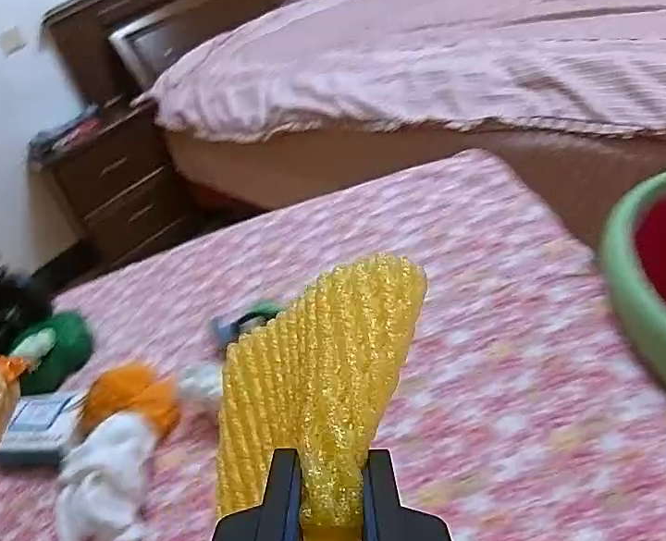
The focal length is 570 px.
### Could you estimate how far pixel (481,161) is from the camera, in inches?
Pixel (481,161) sits about 18.7 inches away.

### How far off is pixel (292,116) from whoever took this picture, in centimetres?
126.3 centimetres from the camera.

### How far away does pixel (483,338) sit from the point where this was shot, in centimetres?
About 29.0 centimetres from the camera.

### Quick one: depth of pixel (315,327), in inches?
I'd estimate 5.7 inches.

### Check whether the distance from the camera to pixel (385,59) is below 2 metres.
yes

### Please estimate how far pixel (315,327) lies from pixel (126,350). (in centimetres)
About 30.5 centimetres, straight-line.

